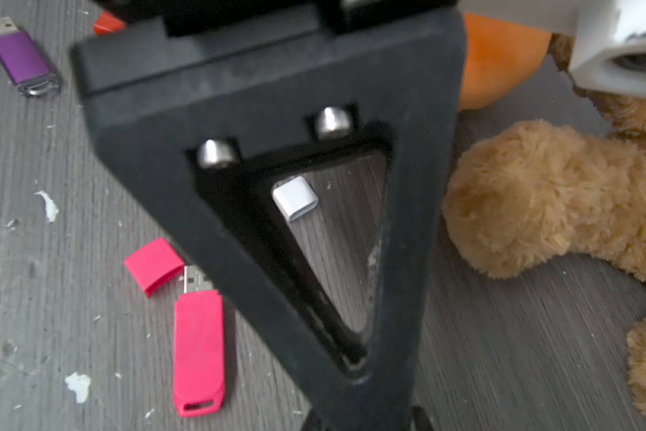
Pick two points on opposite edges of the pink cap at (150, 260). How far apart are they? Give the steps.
Physical size ≈ 1.8 cm
Endpoints: (141, 248), (167, 282)
Apparent size = √((167 - 141)² + (282 - 248)²) = 43 px
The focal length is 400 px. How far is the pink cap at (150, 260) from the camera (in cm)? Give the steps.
Depth = focal length × physical size / apparent size = 400 × 1.8 / 43 = 16.7 cm
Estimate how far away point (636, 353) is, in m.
0.208
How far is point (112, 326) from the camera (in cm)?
16.1
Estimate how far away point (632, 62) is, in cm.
9.3
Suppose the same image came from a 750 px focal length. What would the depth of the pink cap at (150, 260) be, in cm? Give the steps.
Depth = focal length × physical size / apparent size = 750 × 1.8 / 43 = 31.4 cm
